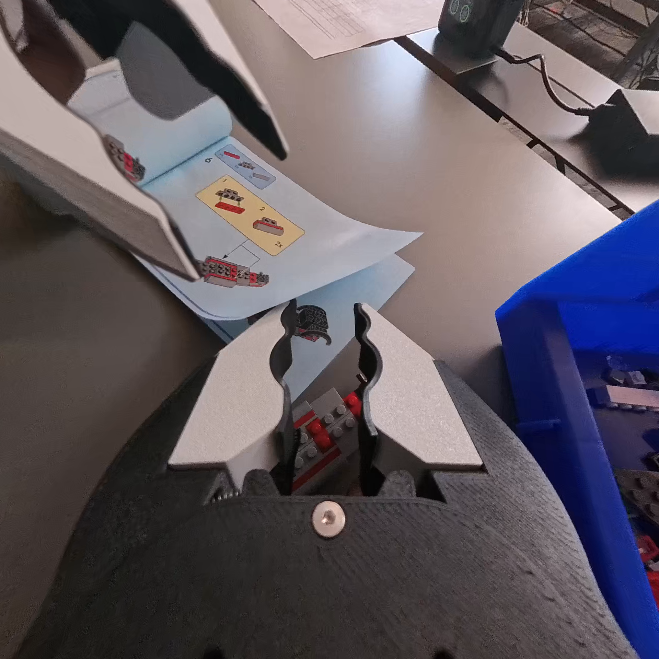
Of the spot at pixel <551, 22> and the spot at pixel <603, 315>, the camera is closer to the spot at pixel <603, 315>.
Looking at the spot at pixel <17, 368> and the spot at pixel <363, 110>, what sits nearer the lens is the spot at pixel <17, 368>.
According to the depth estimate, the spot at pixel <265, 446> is three inches from the camera.
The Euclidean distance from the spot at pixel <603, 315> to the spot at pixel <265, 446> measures seven inches.
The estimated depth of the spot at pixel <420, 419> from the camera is three inches.
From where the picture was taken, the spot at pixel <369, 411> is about three inches away.
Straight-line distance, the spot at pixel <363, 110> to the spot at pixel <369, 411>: twelve inches.
